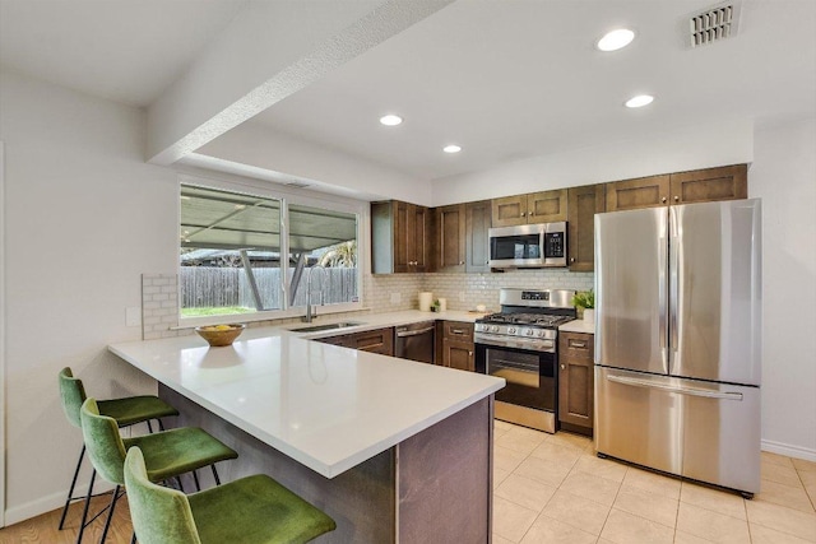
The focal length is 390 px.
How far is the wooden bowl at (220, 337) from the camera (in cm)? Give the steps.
Opposite edges: (195, 330), (244, 328)
Physical span ≈ 29.9 cm
Span in the image = sqrt((244 - 195)^2 + (330 - 328)^2) = 49 px
Distance from the camera = focal length * physical span / span in the image = 390 * 29.9 / 49 = 238.0 cm
